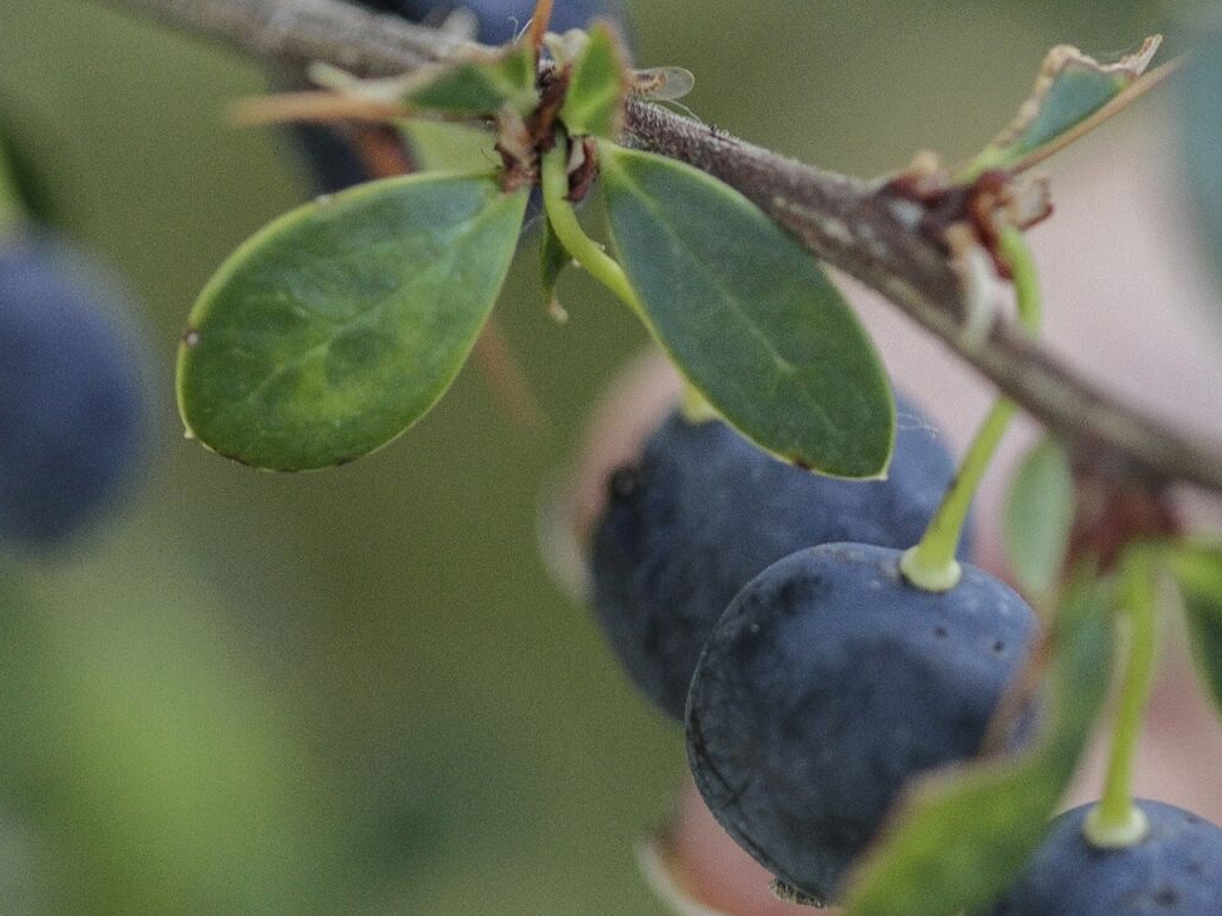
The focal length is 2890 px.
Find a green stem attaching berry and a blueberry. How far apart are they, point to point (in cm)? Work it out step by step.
Green stem attaching berry: at (983, 445), depth ≈ 7.4 cm
Blueberry: at (733, 534), depth ≈ 8.4 cm
Gap across the image ≈ 0.7 cm
Depth gap = 8.4 − 7.4 = 1.0 cm
Distance = √(gap across the image² + depth gap²) = √(0.7² + 1.0²) = 1.2 cm
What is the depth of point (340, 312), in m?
0.07
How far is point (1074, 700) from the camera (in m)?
0.07
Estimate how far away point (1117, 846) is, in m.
0.08
